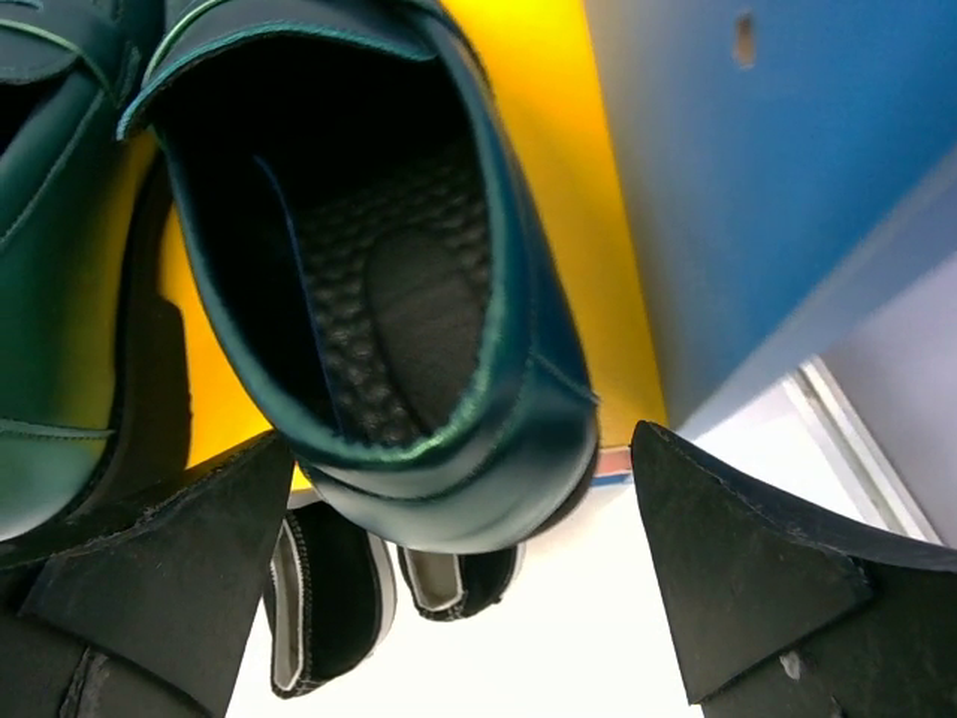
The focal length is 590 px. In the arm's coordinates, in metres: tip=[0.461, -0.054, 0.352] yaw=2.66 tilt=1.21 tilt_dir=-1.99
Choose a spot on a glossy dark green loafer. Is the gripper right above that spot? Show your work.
Glossy dark green loafer: at (75, 56)
Going straight down, the gripper lands at: (551, 525)
Offset right in the image: about -0.120 m
Offset up in the image: about 0.124 m
Image right, in the arm's axes = (cos(yaw), sin(yaw)) = (cos(2.66), sin(2.66)) = (-0.886, 0.463)
Image up, in the arm's axes = (-sin(yaw), cos(yaw)) = (-0.463, -0.886)
Move = offset right * image right + offset up * image up = -0.120 * (-0.886, 0.463) + 0.124 * (-0.463, -0.886) = (0.049, -0.165) m
New position = tip + move = (0.461, -0.054) + (0.049, -0.165) = (0.510, -0.219) m
Length of the move = sqrt(0.049^2 + (-0.165)^2) = 0.172 m
Lined up (within 0.02 m)? 0.172 >= 0.02, so no
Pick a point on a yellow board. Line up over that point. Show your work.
Yellow board: at (533, 44)
Going straight down, the gripper lands at: (551, 525)
Offset right in the image: about 0.022 m (measured parallel to the ground, though from here the point appears left of the landing spot)
Offset up in the image: about 0.161 m
Image right, in the arm's axes = (cos(yaw), sin(yaw)) = (cos(2.66), sin(2.66)) = (-0.886, 0.463)
Image up, in the arm's axes = (-sin(yaw), cos(yaw)) = (-0.463, -0.886)
Move = offset right * image right + offset up * image up = 0.022 * (-0.886, 0.463) + 0.161 * (-0.463, -0.886) = (-0.094, -0.132) m
New position = tip + move = (0.461, -0.054) + (-0.094, -0.132) = (0.367, -0.186) m
Length of the move = sqrt((-0.094)^2 + (-0.132)^2) = 0.162 m
Lined up to begin with (within 0.02 m)? 0.162 >= 0.02, so no
